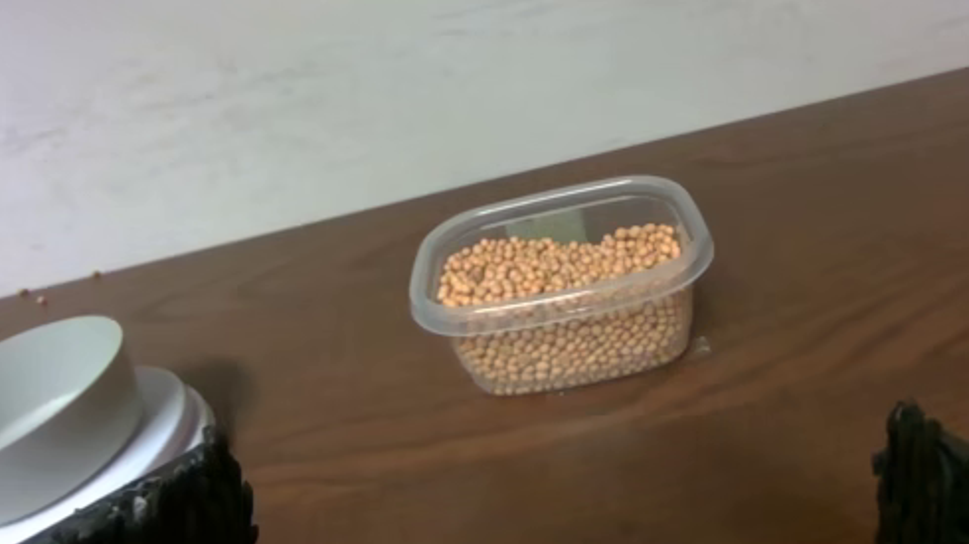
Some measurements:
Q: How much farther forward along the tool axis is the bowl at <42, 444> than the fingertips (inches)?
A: 5.9
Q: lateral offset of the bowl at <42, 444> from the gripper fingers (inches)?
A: left: 8.9
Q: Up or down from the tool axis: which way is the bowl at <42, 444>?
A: down
